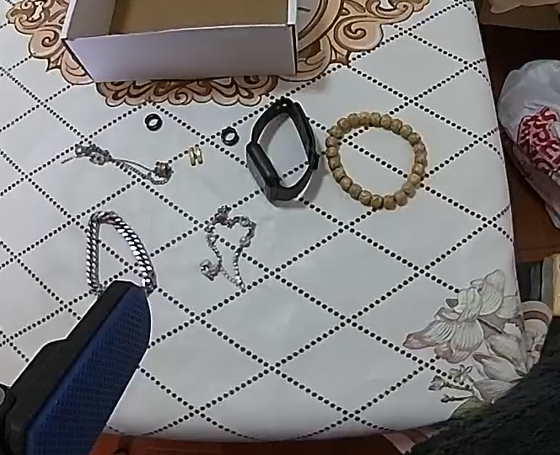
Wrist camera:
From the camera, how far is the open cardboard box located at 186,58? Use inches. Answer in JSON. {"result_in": 15.1}
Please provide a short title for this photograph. Assorted Jewellery on a Patterned Tablecloth
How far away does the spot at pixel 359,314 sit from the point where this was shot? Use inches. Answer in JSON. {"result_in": 14.3}
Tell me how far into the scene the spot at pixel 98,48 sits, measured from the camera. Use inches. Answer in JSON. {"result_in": 14.5}
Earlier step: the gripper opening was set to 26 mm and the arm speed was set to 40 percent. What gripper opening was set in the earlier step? 26 mm
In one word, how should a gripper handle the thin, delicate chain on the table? Gently
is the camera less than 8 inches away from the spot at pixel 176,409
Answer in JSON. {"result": false}
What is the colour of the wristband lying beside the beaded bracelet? Black
